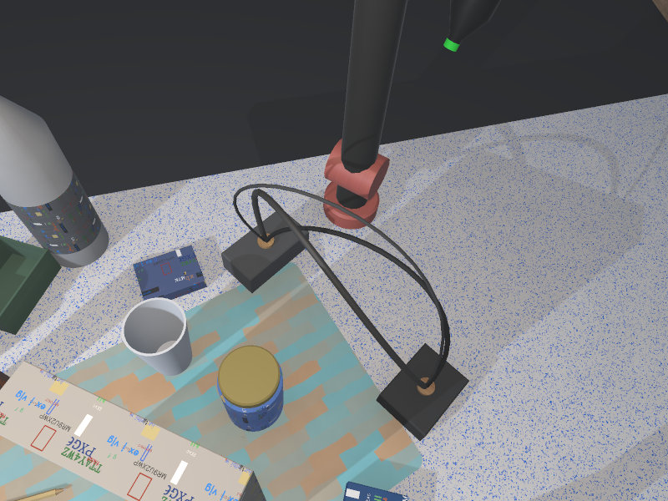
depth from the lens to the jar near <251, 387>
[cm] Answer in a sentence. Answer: Looking through the camera, the jar near <251, 387> is about 54.5cm away.
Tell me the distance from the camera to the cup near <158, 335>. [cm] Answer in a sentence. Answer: Looking through the camera, the cup near <158, 335> is about 66.8cm away.
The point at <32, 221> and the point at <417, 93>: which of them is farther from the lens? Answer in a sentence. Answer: Comparing how far the point at <32, 221> and the point at <417, 93> are from the camera, the farther is the point at <417, 93>.
